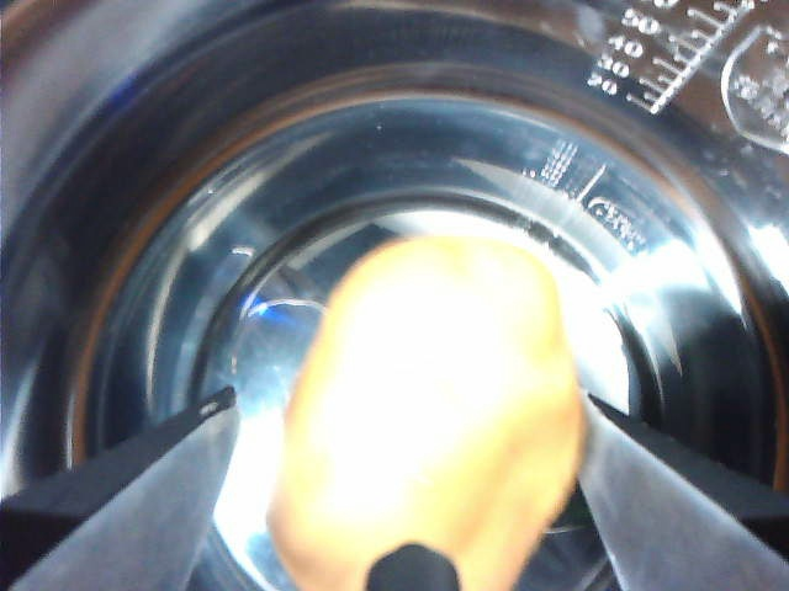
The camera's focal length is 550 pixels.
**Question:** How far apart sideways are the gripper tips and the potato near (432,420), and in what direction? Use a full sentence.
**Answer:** The left/right gap between the gripper fingers and the potato near (432,420) measures 5 mm to the right.

